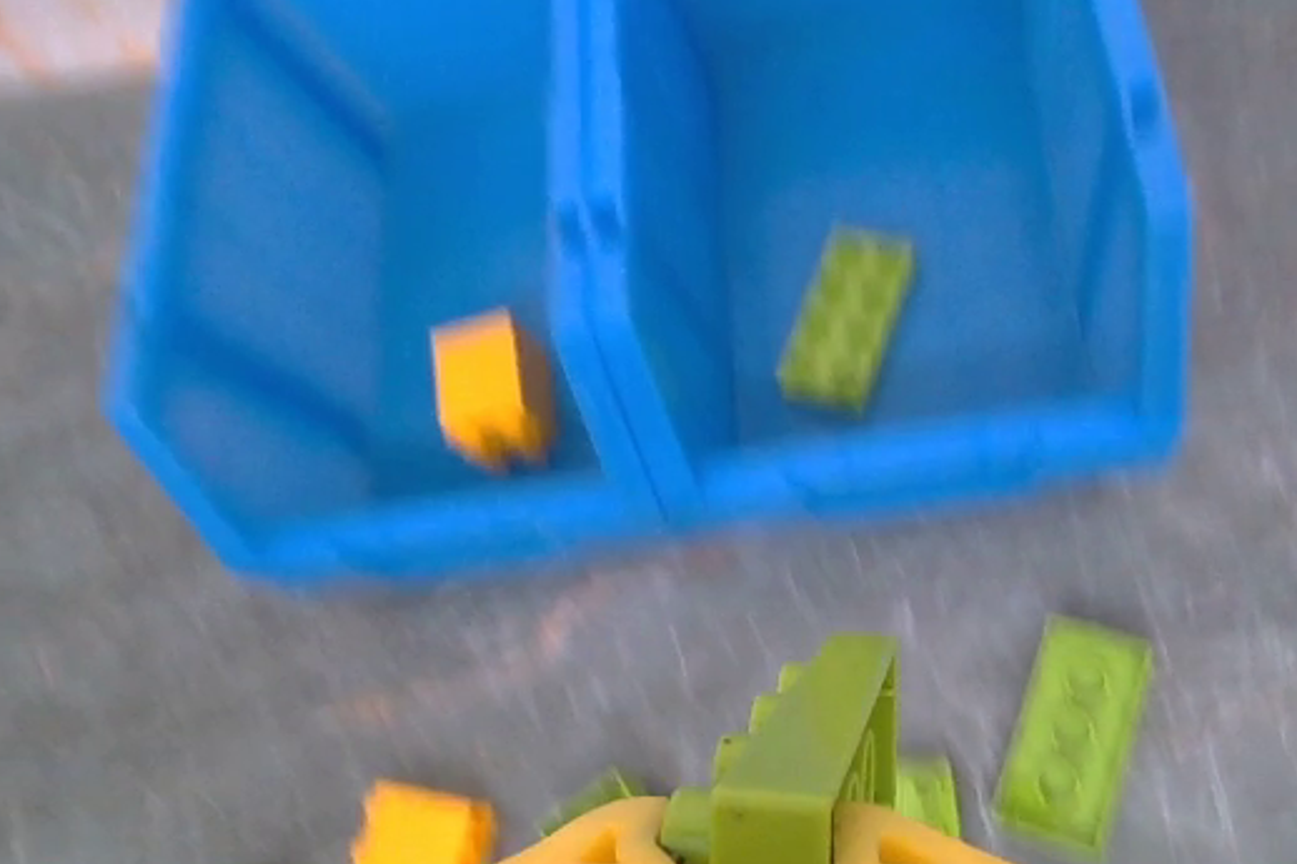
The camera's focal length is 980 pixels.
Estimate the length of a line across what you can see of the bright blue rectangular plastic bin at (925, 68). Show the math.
True size: about 16.2 cm
Edges: (562, 210), (1188, 210)
Size in the image = 1188 - 562 = 626 px
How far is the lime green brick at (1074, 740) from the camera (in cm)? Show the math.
True size: about 6.6 cm
Edges: (1044, 841), (1107, 630)
Size in the image = sqrt((1107 - 1044)^2 + (841 - 630)^2) = 220 px
Distance = focal length * true size / size in the image = 980 * 6.6 / 220 = 29.4 cm
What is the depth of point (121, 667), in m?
0.389
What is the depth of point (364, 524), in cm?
31.7
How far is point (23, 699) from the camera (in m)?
0.395
